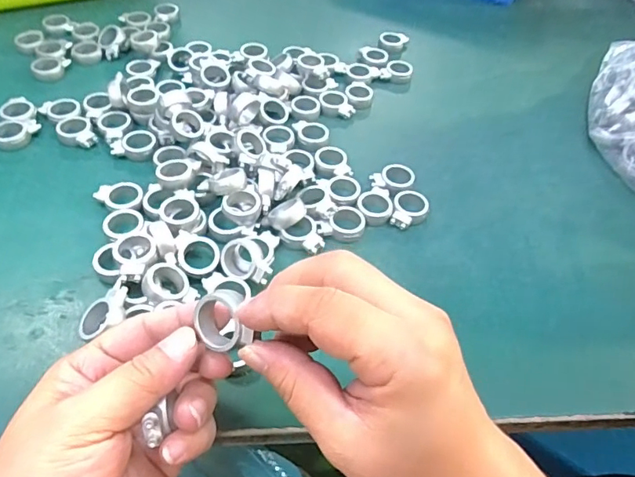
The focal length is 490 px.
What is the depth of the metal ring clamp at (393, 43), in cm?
51.5
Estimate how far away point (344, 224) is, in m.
0.34
